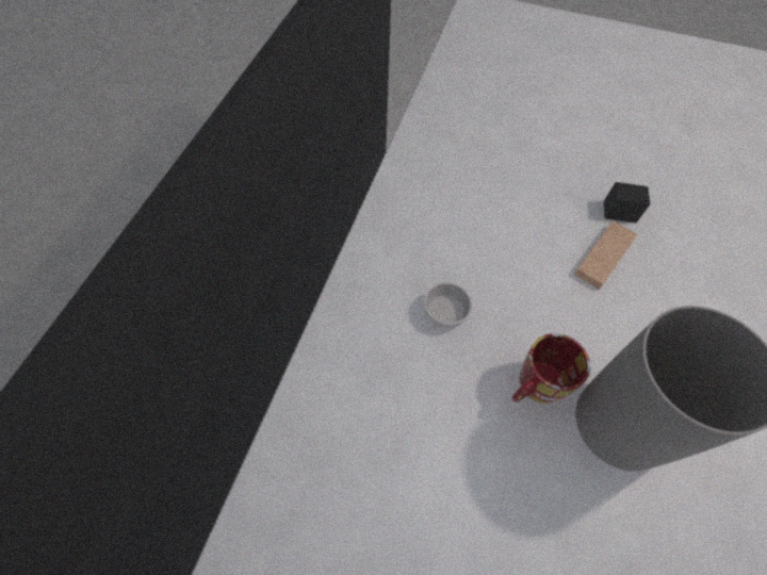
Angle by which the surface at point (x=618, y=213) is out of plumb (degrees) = 0°
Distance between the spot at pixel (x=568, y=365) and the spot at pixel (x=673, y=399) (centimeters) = 13.5cm
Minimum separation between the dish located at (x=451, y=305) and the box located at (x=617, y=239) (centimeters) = 18.2cm
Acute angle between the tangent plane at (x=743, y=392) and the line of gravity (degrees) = 0°
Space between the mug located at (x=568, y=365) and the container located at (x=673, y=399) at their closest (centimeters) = 1.0cm
